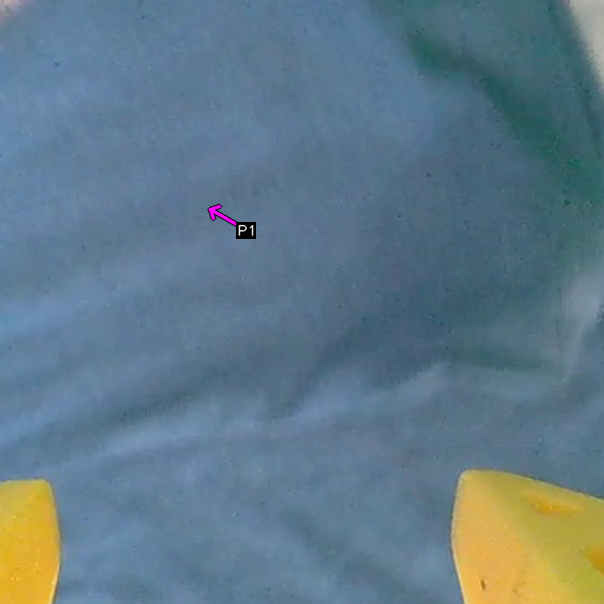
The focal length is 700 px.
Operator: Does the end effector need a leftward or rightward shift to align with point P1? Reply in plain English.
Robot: Left, I think.
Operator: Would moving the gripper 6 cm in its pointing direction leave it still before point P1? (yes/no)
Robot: yes
